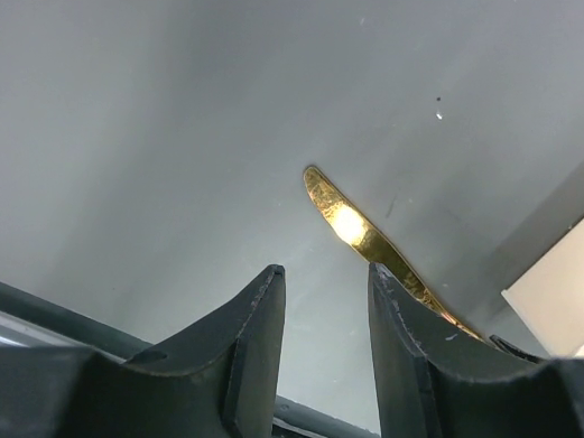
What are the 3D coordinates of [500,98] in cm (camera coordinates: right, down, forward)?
(11.9, -6.9, 24.1)

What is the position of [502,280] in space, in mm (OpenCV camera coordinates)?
(149, 44, 300)

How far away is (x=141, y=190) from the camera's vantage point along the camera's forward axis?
0.250 m

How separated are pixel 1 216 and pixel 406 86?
234 mm

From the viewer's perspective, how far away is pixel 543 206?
275mm

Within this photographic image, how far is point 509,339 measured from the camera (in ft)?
1.071

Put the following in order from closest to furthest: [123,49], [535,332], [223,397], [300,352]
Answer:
1. [223,397]
2. [123,49]
3. [535,332]
4. [300,352]

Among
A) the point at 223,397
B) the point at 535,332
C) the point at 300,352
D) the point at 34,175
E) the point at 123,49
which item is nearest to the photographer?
the point at 223,397

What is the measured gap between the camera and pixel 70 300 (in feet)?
0.914

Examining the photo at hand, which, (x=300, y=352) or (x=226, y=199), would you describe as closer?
(x=226, y=199)

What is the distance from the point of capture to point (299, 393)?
0.333m

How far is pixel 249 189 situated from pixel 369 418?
0.728 ft

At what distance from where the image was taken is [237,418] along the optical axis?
0.072 meters

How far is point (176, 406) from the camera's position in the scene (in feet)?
0.168

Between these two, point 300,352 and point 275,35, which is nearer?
point 275,35

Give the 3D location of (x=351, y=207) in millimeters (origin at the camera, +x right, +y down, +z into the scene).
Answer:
(36, -7, 265)

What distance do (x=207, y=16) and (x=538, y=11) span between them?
0.563 feet

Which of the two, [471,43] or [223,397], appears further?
[471,43]

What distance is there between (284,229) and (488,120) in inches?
5.36

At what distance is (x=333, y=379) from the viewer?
32.9 cm

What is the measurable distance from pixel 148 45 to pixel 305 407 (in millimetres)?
275

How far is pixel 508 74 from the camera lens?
23.5 centimetres

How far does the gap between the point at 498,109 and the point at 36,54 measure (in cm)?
24.3
